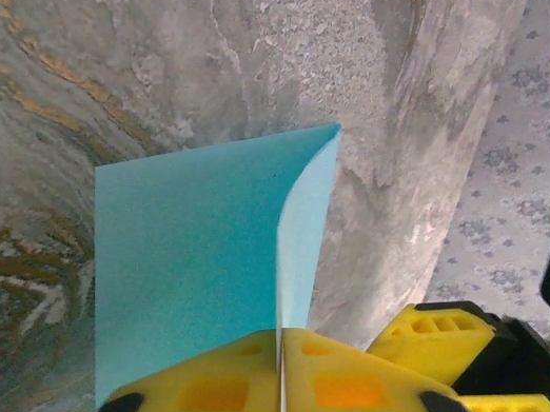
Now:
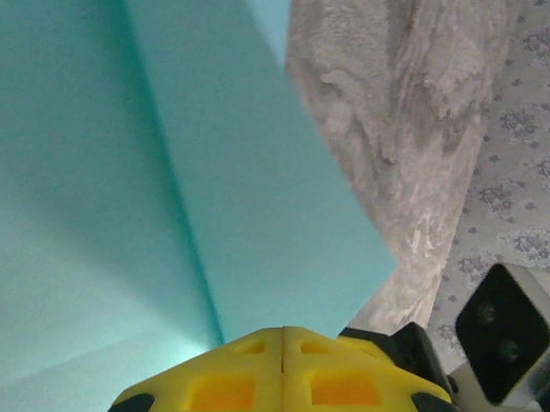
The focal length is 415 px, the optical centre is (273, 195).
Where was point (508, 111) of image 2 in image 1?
[521, 67]
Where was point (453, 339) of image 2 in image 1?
[451, 299]
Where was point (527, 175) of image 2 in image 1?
[536, 137]
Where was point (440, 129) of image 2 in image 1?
[445, 122]
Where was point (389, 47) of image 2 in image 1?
[386, 78]
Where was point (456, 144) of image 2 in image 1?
[462, 125]
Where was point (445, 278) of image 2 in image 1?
[446, 241]
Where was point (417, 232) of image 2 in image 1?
[417, 226]
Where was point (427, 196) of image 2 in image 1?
[428, 190]
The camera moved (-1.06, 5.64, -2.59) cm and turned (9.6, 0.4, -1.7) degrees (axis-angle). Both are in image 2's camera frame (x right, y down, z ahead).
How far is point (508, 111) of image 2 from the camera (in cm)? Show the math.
Same point in image 1: (521, 67)
Lens distortion: small
Corrected for the turn = (521, 67) rotated by (-9.6, -0.4, 1.7) degrees = (511, 147)
Disparity in y = 147 − 111 = 36 px
Pixels from centre = 147 − 195 = -48 px
Depth = (focal length × move down − pixels from centre × move ahead) ÷ disparity = (415 × 5.64 − (-48) × (-2.59)) ÷ 36 = (2340.6 − 124.32) ÷ 36 = 2216.28 ÷ 36 = 61.6 cm
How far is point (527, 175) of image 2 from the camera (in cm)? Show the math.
Same point in image 1: (536, 137)
Lens distortion: small
Corrected for the turn = (536, 137) rotated by (-9.6, -0.4, 1.7) degrees = (531, 215)
Disparity in y = 215 − 175 = 40 px
Pixels from centre = 215 − 195 = 20 px
Depth = (focal length × move down − pixels from centre × move ahead) ÷ disparity = (415 × 5.64 − 20 × (-2.59)) ÷ 40 = (2340.6 − (-51.8)) ÷ 40 = 2392.4 ÷ 40 = 59.8 cm
